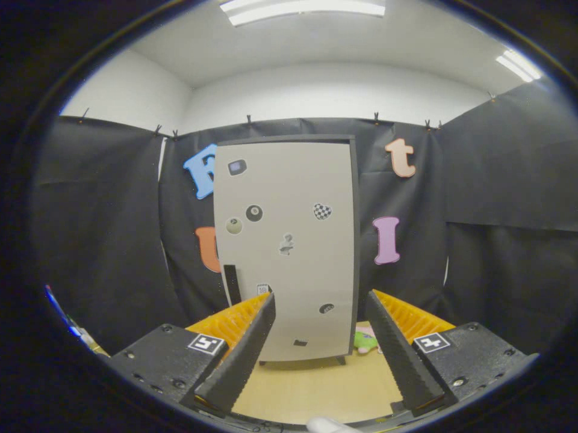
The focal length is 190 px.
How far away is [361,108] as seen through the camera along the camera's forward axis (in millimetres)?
1034

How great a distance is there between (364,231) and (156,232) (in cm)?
129.1

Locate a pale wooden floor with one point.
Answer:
(309, 391)

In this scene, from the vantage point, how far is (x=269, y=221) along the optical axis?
1.641 ft

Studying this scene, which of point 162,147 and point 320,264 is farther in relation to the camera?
point 162,147

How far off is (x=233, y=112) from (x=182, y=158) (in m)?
0.511

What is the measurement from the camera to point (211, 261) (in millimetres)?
1063

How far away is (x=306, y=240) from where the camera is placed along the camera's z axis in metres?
0.493

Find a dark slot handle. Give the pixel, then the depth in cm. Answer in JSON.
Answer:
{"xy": [232, 284], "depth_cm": 50.3}

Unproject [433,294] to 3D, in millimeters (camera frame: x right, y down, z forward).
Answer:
(949, 612, 926)

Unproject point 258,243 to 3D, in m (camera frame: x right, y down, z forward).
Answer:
(-0.081, 0.082, 0.505)

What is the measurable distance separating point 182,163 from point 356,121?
1.178m

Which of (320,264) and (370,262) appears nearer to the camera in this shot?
(320,264)

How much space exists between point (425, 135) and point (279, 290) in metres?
1.345

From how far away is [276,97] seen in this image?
1.129 metres

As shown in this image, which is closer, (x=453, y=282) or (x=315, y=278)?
(x=315, y=278)

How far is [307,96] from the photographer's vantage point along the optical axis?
3.593 feet

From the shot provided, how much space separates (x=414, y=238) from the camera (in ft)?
3.228

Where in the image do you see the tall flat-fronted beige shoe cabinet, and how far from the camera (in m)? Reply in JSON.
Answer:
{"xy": [285, 252], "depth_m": 0.499}

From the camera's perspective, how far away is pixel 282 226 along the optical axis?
497 mm
